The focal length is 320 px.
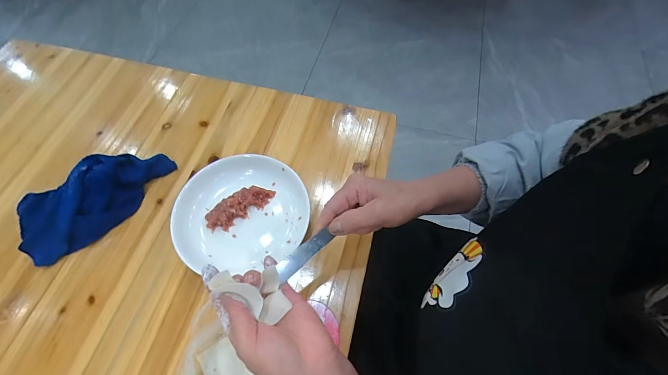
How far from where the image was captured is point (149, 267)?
41.0 cm

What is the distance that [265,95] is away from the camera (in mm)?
545

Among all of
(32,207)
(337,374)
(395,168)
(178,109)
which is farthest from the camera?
(395,168)

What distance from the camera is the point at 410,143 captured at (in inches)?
51.38

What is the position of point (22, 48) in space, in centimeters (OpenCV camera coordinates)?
(-59.8, -26.6, 60.8)

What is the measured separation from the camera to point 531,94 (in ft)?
4.684

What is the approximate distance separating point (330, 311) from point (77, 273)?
325 mm

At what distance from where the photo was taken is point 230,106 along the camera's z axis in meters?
0.540

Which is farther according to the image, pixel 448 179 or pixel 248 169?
pixel 248 169

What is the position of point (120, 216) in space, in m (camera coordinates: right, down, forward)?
(-0.293, 0.040, 0.436)

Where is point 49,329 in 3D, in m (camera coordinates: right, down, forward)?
(-0.335, 0.168, 0.375)

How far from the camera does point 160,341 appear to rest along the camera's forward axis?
370 millimetres

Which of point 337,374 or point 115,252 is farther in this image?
point 115,252

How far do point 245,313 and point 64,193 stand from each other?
1.066ft

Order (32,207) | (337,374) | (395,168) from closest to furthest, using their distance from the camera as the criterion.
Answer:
(337,374), (32,207), (395,168)

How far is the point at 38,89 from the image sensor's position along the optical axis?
553 mm

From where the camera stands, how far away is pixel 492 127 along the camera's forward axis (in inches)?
52.89

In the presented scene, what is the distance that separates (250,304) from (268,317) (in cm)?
2.2

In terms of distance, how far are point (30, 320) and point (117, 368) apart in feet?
0.424

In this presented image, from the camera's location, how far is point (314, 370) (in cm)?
25.7

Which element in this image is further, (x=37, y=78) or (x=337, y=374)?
(x=37, y=78)

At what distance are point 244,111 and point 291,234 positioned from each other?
0.245m

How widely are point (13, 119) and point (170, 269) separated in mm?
406
